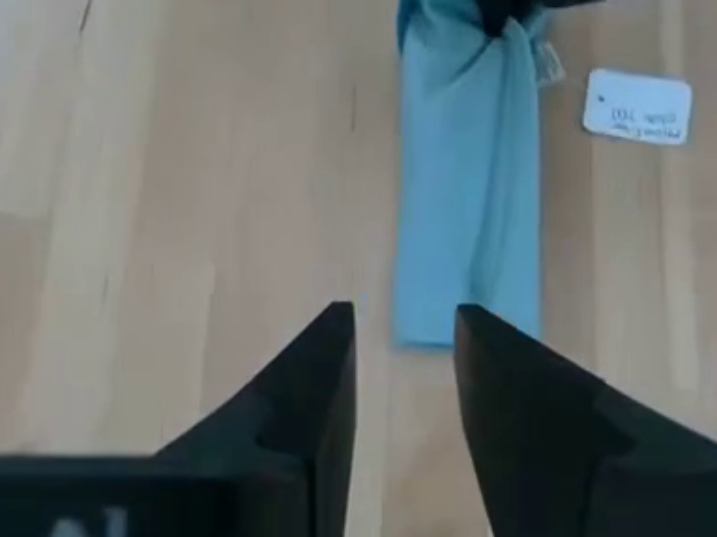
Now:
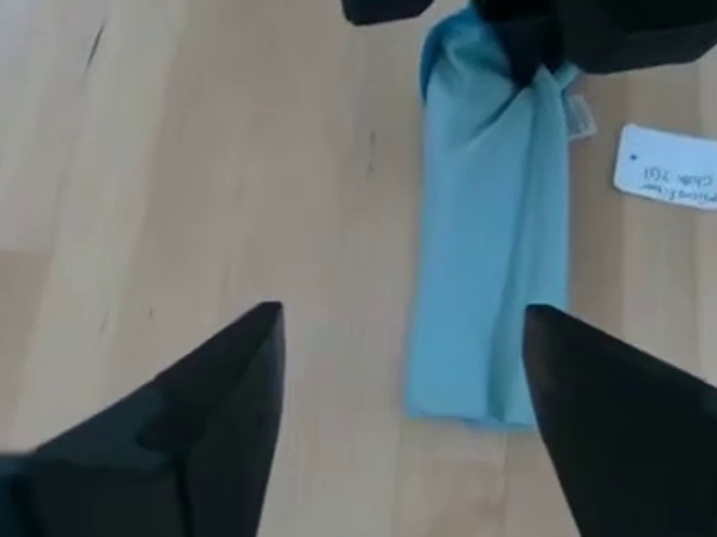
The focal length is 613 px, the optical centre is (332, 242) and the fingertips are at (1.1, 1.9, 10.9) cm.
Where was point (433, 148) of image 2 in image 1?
[410, 100]
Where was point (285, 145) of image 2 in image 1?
[271, 105]
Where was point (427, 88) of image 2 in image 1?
[404, 41]
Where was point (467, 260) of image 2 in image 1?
[445, 205]
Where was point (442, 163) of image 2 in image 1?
[419, 115]
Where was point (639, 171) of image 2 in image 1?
[606, 112]
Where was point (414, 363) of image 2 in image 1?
[398, 299]
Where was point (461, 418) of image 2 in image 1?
[445, 345]
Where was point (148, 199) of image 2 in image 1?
[142, 165]
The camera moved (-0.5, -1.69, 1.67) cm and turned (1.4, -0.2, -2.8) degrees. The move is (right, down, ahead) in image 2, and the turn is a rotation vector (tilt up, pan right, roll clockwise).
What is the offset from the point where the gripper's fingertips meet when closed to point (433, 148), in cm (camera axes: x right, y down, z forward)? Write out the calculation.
In image 1: (410, 100)
Lens distortion: small
Without the rotation = (410, 100) rotated by (-1.4, 0.2, 2.8) degrees = (418, 120)
Parallax in y = 120 - 148 = -28 px
Pixels from centre = 120 - 242 = -122 px
Depth = (focal length * move down - pixels from centre * move ahead) / parallax = (613 * (-1.69) - (-122) * 1.67) / (-28) = (-1035.97 - (-203.74)) / (-28) = -832.23 / (-28) = 29.7 cm
Right of the camera = (x - centre x) * depth / focal length = (433 - 332) * 29.7 / 613 = 4.9 cm
Down from the camera = (y - centre y) * depth / focal length = (148 - 242) * 29.7 / 613 = -4.6 cm
Offset = (right, down, depth) - fingertips = (4.9, -4.6, 29.7) - (1.1, 1.9, 10.9) = (3.8, -6.5, 18.8) cm
Would closing now pinch that exact spot? no
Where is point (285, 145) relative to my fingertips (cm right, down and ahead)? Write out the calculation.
In image 1: (271, 105)
Lens distortion: small
Without the rotation = (271, 105) rotated by (-1.4, 0.2, 2.8) degrees = (280, 118)
Parallax in y = 118 - 145 = -27 px
Pixels from centre = 118 - 242 = -124 px
Depth = (focal length * move down - pixels from centre * move ahead) / parallax = (613 * (-1.69) - (-124) * 1.67) / (-27) = (-1035.97 - (-207.08)) / (-27) = -828.89 / (-27) = 30.7 cm
Right of the camera = (x - centre x) * depth / focal length = (285 - 332) * 30.7 / 613 = -2.4 cm
Down from the camera = (y - centre y) * depth / focal length = (145 - 242) * 30.7 / 613 = -4.9 cm
Offset = (right, down, depth) - fingertips = (-2.4, -4.9, 30.7) - (1.1, 1.9, 10.9) = (-3.5, -6.8, 19.8) cm
Would closing now pinch that exact spot? no
